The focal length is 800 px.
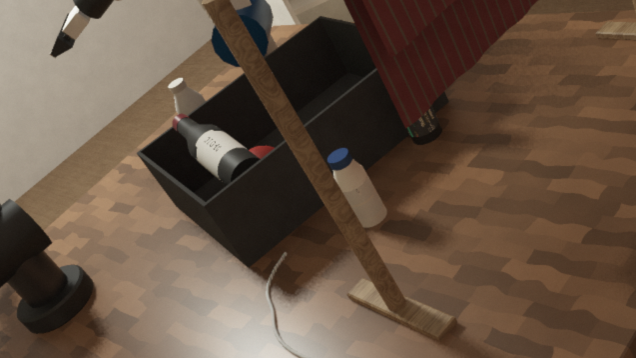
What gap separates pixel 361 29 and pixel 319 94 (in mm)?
627

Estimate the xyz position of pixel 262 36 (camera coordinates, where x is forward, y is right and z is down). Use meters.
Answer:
(1.465, -0.100, -0.257)

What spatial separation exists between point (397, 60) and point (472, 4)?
0.429 ft

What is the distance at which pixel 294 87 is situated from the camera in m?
1.433

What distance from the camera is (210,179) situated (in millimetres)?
1401

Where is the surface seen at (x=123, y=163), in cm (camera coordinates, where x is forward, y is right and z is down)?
(164.5, -39.2, -3.1)

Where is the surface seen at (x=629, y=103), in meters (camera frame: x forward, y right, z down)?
(1.021, 0.402, -0.098)

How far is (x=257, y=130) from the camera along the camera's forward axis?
4.658 ft

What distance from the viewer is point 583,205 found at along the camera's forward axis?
2.999 feet

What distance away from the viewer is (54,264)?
50.19 inches

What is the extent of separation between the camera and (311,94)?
1.453 metres

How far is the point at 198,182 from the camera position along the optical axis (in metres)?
1.392

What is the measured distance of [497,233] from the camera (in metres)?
0.947

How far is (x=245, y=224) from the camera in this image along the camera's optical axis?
44.01 inches
